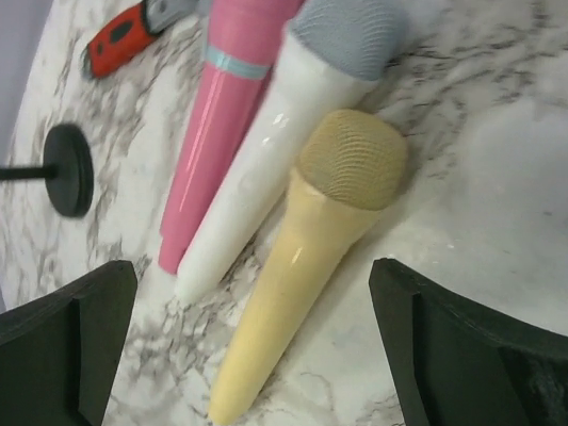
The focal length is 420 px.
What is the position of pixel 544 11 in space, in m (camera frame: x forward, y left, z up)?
(0.158, -0.097, 0.075)

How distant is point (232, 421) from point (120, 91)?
294 millimetres

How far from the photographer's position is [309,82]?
0.588 feet

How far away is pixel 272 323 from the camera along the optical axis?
23.2 centimetres

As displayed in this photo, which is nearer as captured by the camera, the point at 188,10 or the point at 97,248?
the point at 188,10

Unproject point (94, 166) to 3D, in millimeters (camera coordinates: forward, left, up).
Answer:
(433, 200, 49)

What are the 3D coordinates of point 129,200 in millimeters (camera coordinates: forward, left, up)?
(389, 146, 12)

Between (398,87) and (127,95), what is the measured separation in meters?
0.262

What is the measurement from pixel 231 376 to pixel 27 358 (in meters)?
0.199

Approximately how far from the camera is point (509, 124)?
0.170m

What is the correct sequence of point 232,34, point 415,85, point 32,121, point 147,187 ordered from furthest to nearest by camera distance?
1. point 32,121
2. point 147,187
3. point 232,34
4. point 415,85

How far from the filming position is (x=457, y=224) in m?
0.189

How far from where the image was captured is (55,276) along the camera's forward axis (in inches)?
21.73

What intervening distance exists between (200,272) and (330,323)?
0.304 ft

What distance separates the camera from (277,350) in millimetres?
245

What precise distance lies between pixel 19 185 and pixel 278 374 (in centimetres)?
54.4

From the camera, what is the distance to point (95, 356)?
113 millimetres

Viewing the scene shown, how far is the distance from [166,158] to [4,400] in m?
0.279

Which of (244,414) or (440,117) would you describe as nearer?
(440,117)

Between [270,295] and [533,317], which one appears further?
[270,295]

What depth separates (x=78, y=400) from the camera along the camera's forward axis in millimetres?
102

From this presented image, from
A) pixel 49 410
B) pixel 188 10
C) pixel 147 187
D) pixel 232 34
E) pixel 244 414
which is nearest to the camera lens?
pixel 49 410

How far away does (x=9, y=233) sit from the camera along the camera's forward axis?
690 millimetres
